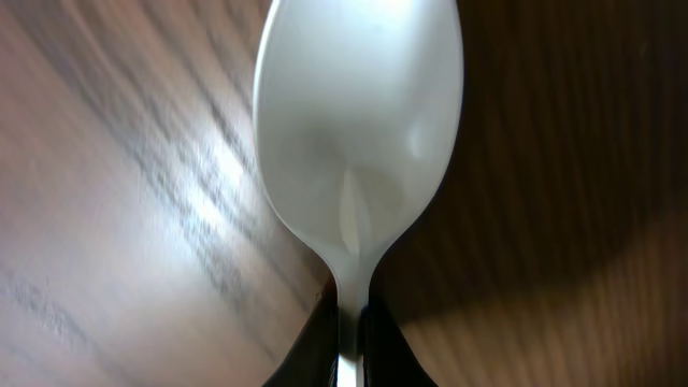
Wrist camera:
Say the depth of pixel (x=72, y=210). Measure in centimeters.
8.1 cm

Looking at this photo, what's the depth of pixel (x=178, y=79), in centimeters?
6.9 cm

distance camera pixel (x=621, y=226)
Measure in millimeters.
84 mm

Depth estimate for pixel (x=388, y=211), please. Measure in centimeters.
7.6 cm

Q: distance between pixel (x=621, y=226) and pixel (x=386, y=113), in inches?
2.6 in

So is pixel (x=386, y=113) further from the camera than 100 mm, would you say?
no

